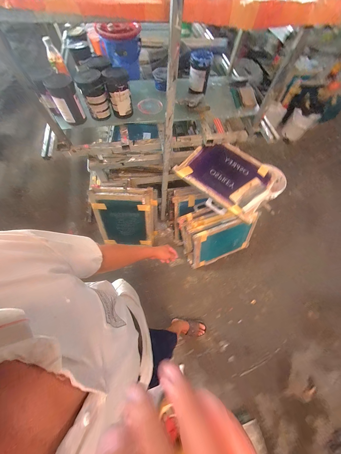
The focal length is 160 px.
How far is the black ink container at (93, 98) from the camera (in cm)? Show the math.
Endpoints: (84, 68), (100, 121)
Physical size: about 26.4 cm
Size in pixels = sqrt((100 - 84)^2 + (121 - 68)^2) = 55 px
Depth = focal length * physical size / size in pixels = 160 * 26.4 / 55 = 76.8 cm
